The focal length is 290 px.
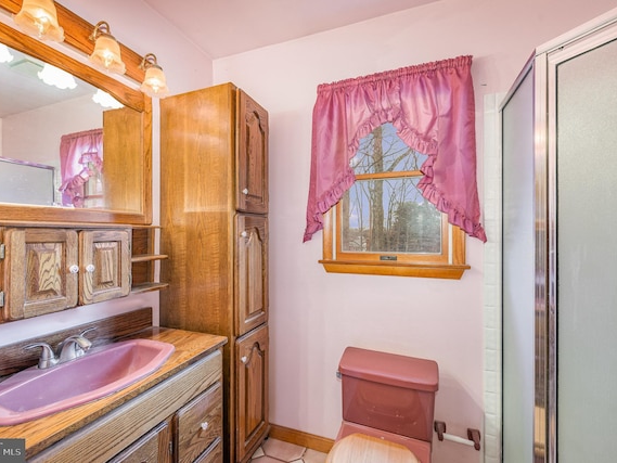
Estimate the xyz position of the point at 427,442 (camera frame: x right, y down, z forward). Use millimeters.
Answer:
(557, 993, 1375)

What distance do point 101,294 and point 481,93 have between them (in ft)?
6.89

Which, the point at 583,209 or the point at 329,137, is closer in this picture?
the point at 583,209

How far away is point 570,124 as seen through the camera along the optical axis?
0.96 meters

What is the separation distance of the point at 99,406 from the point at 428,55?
2.17 meters

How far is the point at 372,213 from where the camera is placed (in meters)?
1.79

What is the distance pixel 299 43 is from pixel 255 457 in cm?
269

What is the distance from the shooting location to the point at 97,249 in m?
1.15

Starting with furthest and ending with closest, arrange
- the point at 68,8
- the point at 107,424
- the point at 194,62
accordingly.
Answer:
the point at 194,62 > the point at 68,8 > the point at 107,424

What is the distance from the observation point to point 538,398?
1.04 m

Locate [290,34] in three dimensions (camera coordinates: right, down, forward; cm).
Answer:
(-12, -129, 187)

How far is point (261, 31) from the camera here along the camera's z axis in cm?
184

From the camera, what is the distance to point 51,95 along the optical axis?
3.78 feet

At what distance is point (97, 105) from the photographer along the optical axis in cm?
132

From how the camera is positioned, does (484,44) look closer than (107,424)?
No

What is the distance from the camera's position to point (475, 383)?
1.59 meters

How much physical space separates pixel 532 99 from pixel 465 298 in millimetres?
999

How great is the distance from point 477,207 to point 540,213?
0.54m

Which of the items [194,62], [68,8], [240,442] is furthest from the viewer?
[194,62]

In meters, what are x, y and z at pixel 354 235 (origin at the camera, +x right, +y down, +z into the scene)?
(0.28, 0.03, 1.82)

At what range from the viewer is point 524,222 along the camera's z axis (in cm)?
123

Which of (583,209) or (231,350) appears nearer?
(583,209)

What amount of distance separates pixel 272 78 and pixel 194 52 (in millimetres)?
559
